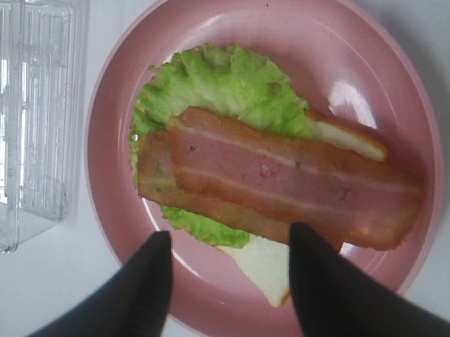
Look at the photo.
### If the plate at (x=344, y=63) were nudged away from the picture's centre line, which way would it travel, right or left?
Right

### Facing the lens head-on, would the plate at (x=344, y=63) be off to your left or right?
Left

